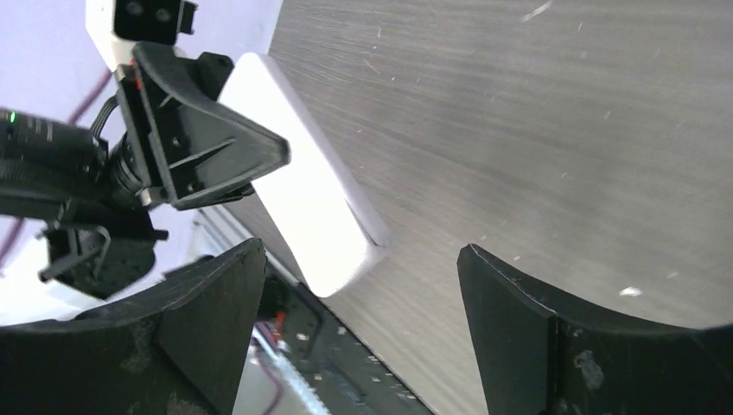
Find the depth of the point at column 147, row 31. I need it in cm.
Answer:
I'd estimate 24.4 cm.
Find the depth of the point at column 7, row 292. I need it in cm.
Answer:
I'd estimate 28.7 cm.
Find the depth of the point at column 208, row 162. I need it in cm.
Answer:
I'd estimate 21.9 cm.
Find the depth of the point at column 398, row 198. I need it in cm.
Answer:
I'd estimate 41.0 cm.
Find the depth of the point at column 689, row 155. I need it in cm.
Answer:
I'd estimate 24.7 cm.
